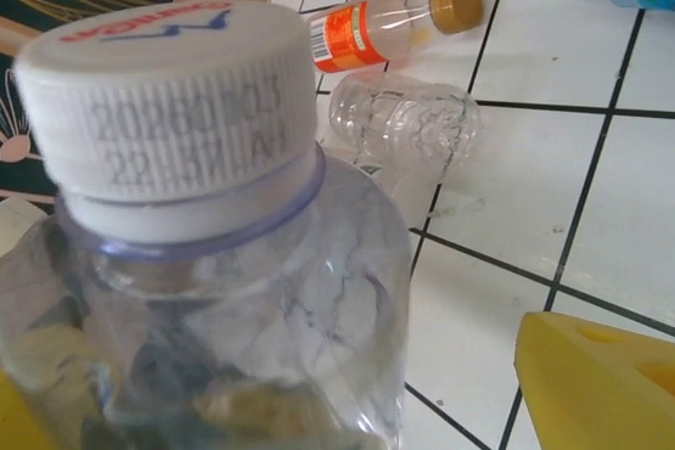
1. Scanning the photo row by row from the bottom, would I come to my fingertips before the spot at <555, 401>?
No.
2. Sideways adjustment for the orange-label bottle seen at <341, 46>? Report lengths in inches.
Close to 1.3 inches to the right.
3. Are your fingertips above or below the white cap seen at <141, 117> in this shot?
In the shot, the fingertips are below the white cap seen at <141, 117>.
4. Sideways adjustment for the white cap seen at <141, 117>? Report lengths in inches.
Close to 0.8 inches to the left.
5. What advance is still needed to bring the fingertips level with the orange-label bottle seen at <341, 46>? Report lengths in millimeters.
Close to 338 millimeters.
